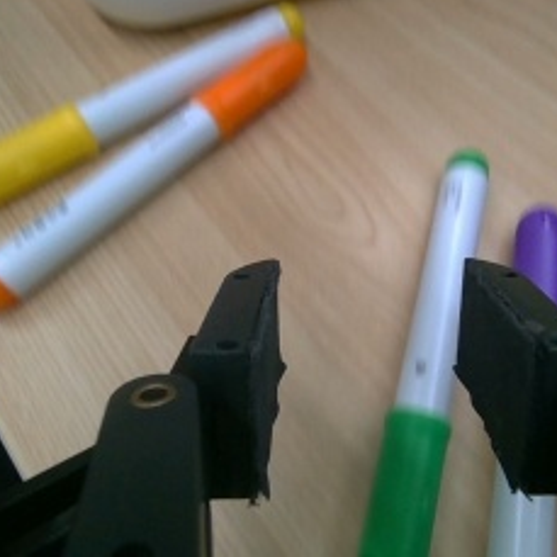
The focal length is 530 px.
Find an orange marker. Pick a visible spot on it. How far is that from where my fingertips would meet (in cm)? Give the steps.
Where the fingertips would meet: pixel (369, 296), depth ≈ 11.2 cm
Orange marker: pixel (57, 234), depth ≈ 15.2 cm
Ahead = object depth − fingertip depth = 15.2 − 11.2 = 4.0 cm
Right of the fingertips ≈ -8.7 cm
Down from the fingertips ≈ -1.5 cm
Total distance = √(ahead² + right² + down²) = √(4.0² + (-8.7)² + (-1.5)²) = 9.7 cm
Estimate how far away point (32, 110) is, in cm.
18.8
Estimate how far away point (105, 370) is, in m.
0.149
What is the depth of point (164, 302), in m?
0.159
